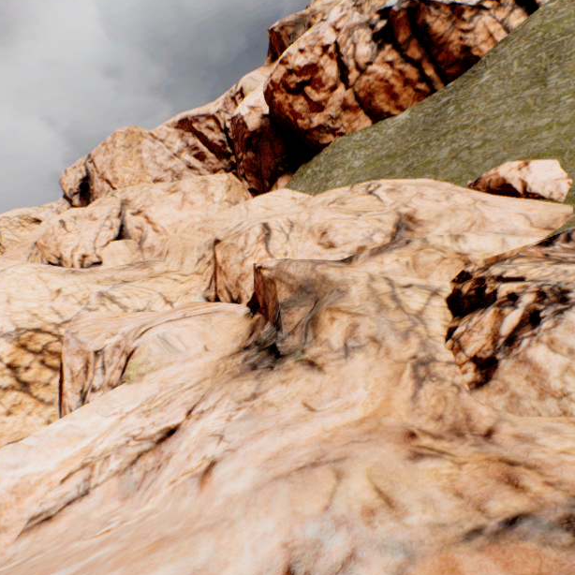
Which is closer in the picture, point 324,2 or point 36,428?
point 36,428

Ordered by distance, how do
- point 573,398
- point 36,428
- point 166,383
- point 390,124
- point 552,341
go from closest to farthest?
1. point 573,398
2. point 552,341
3. point 166,383
4. point 36,428
5. point 390,124

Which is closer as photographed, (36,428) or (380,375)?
(380,375)

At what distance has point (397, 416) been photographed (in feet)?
14.7

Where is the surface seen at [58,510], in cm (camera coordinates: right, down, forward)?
(-408, 398, 538)

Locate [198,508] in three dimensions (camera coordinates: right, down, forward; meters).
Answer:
(-1.13, 2.79, 3.79)

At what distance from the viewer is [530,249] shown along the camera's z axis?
602 cm

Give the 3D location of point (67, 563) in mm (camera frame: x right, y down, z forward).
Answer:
(-2597, 3261, 3571)

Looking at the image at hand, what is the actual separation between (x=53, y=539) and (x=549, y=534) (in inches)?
262

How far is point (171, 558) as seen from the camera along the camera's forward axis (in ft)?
9.29

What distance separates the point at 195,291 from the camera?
50.3 feet

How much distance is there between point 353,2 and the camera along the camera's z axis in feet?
105

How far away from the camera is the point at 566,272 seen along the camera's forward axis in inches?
175

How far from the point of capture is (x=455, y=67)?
28.4 metres

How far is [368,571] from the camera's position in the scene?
2214 mm

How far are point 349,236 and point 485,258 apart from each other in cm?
479

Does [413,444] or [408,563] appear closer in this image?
[408,563]

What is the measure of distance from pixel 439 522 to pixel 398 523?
13.2 inches

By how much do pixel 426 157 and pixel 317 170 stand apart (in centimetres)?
1419

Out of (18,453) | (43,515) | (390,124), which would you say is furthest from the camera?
(390,124)

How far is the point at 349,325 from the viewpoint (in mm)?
6702

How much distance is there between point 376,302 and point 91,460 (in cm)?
709

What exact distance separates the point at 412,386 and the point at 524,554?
2.98 metres
